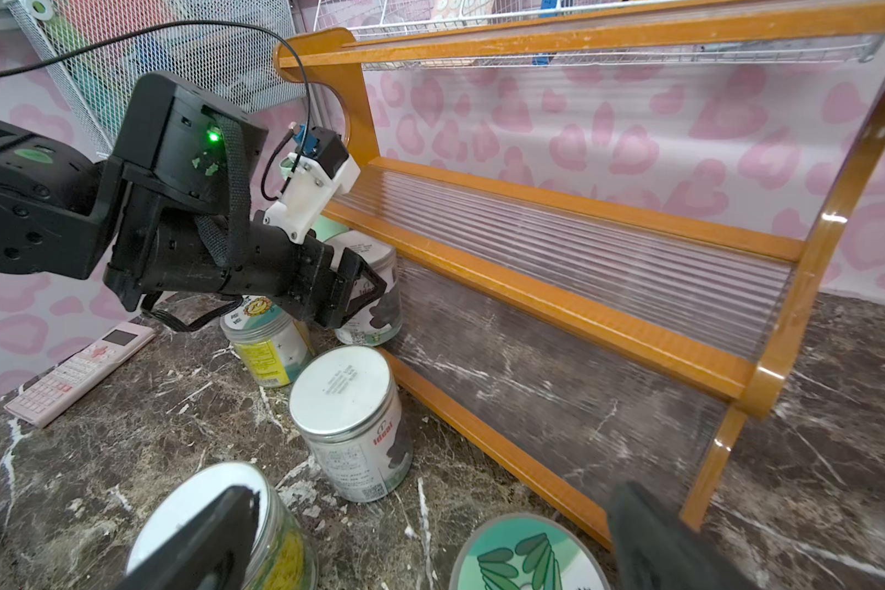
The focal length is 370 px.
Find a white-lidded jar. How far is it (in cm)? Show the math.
Position in the image: (345, 406)
Edges: (319, 356), (396, 486)
Span in pixels = √((396 - 319)² + (486 - 356)²) = 151 px
Physical span ≈ 12.6 cm
Distance = focal length × physical span / span in pixels = 370 × 12.6 / 151 = 30.9 cm
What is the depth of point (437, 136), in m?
0.69
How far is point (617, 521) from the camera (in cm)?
9.0
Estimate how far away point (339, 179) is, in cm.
32.2
